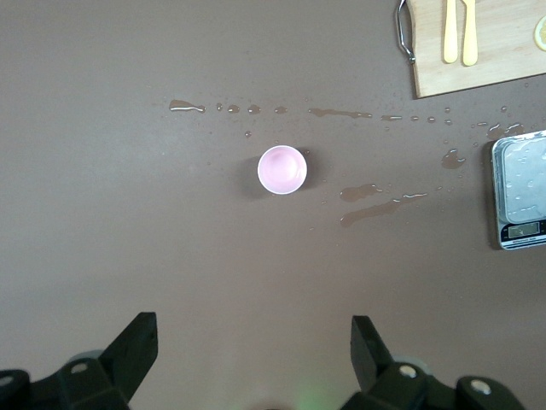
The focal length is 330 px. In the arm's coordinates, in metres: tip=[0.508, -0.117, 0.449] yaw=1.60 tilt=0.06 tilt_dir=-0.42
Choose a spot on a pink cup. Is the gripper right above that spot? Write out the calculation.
Pink cup: pixel (281, 166)
Where the gripper would land: (276, 208)
Offset right in the picture ≈ 0.012 m
Offset up in the picture ≈ 0.078 m
Picture right, in the arm's axes = (cos(yaw), sin(yaw)) = (cos(1.60), sin(1.60)) = (-0.029, 1.000)
Picture up, in the arm's axes = (-sin(yaw), cos(yaw)) = (-1.000, -0.029)
Move = offset right × picture right + offset up × picture up = 0.012 × (-0.029, 1.000) + 0.078 × (-1.000, -0.029) = (-0.078, 0.010) m
Target = tip + move = (0.508, -0.117) + (-0.078, 0.010) = (0.430, -0.107) m
Distance to move = √((-0.078)² + 0.010²) = 0.079 m
Lined up (within 0.02 m)? 0.079 ≥ 0.02, so no
